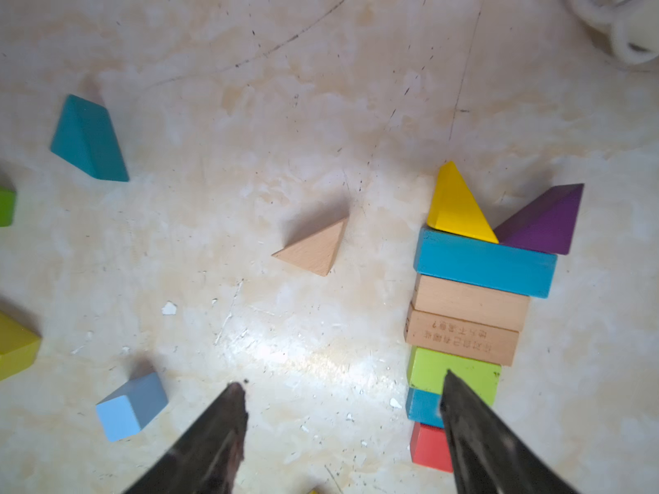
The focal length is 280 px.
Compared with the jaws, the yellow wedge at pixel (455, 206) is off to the right.
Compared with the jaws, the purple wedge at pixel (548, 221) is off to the right.
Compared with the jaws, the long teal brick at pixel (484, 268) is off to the right.
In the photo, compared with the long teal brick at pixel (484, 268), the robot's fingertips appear lower.
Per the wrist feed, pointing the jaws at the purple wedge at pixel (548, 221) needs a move up.
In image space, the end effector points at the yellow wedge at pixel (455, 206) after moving up.
